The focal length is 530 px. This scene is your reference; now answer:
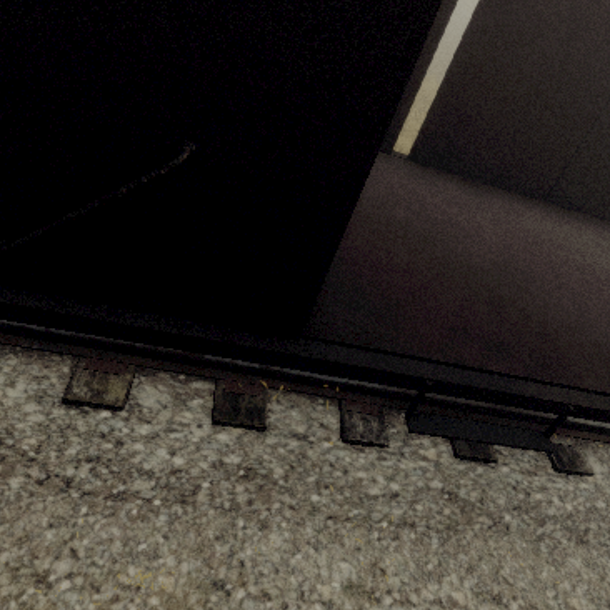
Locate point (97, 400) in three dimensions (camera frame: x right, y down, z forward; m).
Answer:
(-1.44, 0.66, 3.94)

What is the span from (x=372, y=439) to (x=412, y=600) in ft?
3.78

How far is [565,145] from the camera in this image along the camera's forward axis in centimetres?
602

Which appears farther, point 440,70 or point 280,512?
point 440,70

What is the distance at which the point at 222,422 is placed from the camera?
4.12 metres

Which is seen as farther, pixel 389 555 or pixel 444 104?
pixel 444 104

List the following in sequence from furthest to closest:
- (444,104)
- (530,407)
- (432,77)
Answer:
(432,77), (444,104), (530,407)

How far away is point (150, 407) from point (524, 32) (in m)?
5.04

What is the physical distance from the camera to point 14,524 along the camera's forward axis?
3.41 metres

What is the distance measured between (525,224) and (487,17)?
219cm

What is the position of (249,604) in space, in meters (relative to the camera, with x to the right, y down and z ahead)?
(-0.32, 1.81, 3.43)

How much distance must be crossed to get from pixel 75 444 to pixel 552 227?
5.19 metres

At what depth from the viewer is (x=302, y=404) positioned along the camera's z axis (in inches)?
178

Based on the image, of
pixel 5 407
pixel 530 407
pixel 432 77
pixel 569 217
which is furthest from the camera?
pixel 432 77

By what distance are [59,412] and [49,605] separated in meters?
1.17

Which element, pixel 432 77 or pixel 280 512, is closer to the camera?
pixel 280 512

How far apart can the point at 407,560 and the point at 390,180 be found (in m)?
3.48

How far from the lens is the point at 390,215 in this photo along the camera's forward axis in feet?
15.8

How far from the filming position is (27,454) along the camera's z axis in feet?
11.9

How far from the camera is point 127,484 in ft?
12.2

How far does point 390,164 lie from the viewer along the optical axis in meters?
5.78

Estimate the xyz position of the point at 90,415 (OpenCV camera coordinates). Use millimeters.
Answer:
(-1464, 752, 3899)

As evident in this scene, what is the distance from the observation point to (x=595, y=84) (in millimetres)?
5543
